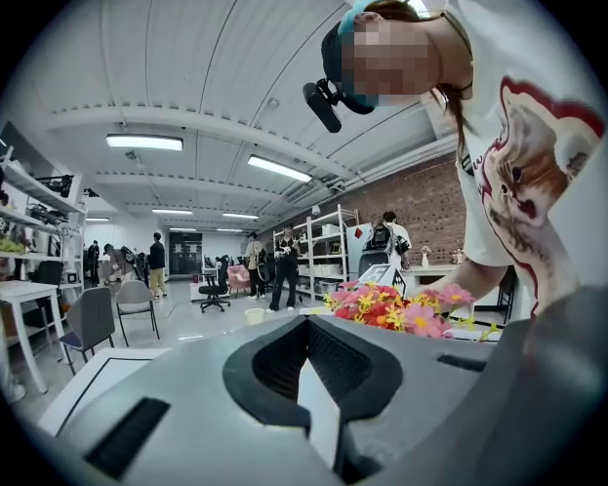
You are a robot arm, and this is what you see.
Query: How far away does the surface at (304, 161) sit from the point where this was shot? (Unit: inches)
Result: 110.4in.
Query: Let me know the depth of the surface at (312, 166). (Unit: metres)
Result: 2.975m.
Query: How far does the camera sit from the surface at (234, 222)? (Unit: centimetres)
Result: 563.0cm.
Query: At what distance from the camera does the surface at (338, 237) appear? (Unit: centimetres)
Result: 321.8cm.
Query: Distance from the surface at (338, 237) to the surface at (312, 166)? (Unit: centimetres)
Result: 166.5cm.
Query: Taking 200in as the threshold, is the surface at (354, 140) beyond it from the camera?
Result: Nope.
